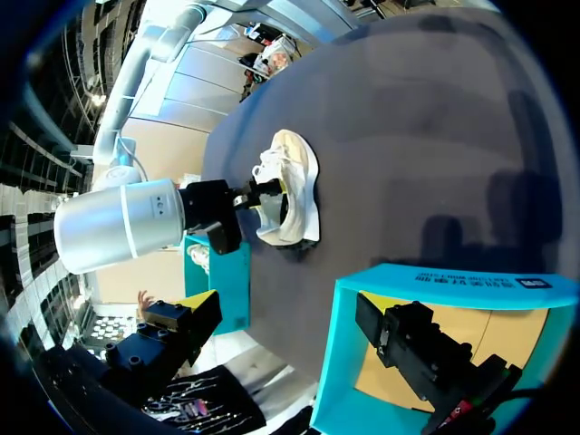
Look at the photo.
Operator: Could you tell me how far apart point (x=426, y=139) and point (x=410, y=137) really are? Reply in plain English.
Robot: It's about 0.031 m.
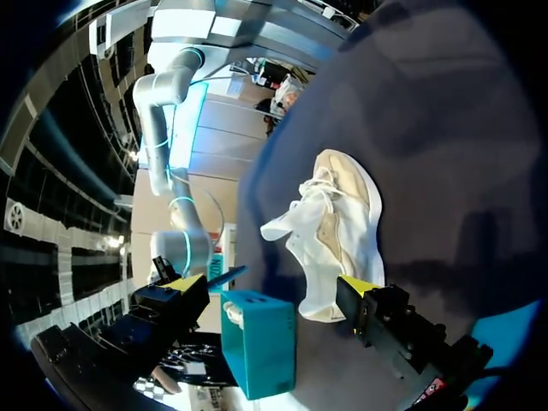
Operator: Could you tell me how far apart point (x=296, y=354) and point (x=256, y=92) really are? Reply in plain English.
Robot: It's about 3.290 m.
